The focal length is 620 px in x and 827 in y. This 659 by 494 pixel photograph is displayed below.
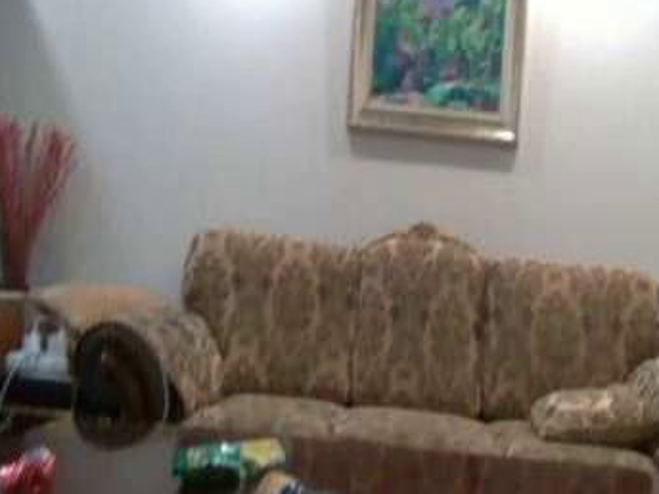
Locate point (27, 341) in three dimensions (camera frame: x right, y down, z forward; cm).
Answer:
(-105.5, 25.7, 229.8)

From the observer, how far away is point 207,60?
3.052 m

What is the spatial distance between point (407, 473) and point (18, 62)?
263.2 centimetres

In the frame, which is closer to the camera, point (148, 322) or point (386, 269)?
point (148, 322)

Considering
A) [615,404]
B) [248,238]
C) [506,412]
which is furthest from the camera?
[248,238]

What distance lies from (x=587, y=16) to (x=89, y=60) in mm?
2317

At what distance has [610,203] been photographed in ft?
9.186

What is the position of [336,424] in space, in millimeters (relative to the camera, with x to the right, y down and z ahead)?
(25, 447, 2069)

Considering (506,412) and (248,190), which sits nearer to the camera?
(506,412)

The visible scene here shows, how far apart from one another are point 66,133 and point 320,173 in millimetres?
1199

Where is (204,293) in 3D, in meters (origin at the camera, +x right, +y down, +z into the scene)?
(-0.518, 0.152, 2.680)

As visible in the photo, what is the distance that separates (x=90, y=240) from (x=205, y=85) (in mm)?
770

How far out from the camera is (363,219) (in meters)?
2.947

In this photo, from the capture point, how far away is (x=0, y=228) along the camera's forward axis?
2921mm

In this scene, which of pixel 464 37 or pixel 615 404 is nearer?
pixel 615 404

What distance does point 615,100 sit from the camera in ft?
9.231

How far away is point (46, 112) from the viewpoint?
312.1 centimetres

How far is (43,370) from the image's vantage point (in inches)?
88.02

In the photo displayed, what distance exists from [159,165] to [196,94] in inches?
11.86

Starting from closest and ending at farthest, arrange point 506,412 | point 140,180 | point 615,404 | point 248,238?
point 615,404 → point 506,412 → point 248,238 → point 140,180

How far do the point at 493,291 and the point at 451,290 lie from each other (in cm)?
18.0

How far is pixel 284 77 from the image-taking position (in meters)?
3.013

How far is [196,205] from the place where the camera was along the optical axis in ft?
9.953
